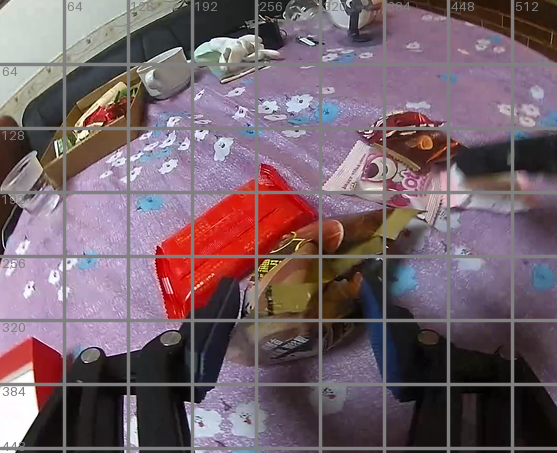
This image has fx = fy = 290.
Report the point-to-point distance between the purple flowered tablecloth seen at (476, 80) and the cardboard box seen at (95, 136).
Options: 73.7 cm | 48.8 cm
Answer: 48.8 cm
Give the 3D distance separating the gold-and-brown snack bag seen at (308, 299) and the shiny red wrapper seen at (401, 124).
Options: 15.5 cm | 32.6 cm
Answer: 15.5 cm
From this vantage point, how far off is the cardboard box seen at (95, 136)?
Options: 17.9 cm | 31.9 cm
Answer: 31.9 cm
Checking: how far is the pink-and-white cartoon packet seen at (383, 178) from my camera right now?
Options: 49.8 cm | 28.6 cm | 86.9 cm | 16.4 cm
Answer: 16.4 cm
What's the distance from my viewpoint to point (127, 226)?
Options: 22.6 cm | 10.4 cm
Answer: 22.6 cm
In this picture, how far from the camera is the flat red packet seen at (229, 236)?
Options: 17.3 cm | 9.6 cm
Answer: 17.3 cm
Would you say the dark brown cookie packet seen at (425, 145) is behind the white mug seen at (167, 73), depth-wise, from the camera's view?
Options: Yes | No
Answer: No
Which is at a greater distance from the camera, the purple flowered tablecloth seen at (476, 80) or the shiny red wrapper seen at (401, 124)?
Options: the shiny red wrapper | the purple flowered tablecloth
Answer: the purple flowered tablecloth
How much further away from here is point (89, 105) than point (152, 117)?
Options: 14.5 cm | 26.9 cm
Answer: 14.5 cm
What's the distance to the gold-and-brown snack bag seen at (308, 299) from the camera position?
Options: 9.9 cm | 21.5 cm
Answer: 9.9 cm
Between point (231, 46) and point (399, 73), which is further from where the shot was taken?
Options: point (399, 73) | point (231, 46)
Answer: point (231, 46)
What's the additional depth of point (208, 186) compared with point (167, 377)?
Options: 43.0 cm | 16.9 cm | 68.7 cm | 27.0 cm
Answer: 16.9 cm
